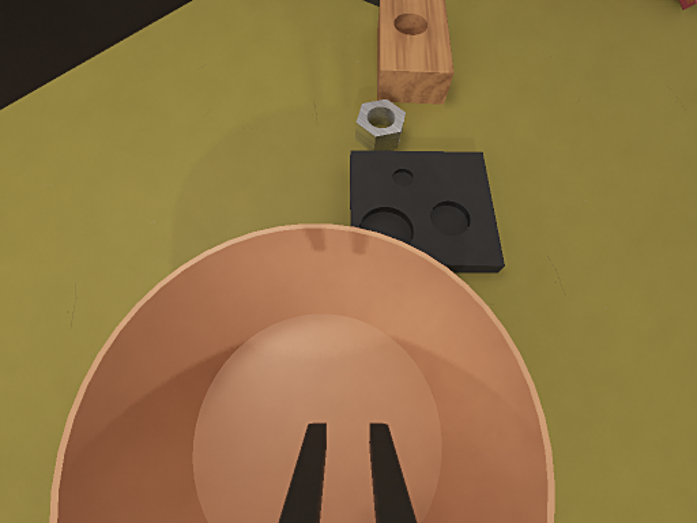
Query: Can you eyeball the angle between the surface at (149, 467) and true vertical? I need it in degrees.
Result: 19°
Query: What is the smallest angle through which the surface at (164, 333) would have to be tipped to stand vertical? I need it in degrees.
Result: 12°
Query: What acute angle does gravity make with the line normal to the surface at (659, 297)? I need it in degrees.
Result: 0°
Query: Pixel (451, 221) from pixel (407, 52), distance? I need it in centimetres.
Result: 14 cm
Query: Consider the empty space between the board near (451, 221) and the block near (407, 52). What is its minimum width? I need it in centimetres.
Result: 6 cm
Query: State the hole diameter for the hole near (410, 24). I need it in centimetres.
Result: 3 cm
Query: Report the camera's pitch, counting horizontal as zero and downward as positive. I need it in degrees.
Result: 65°
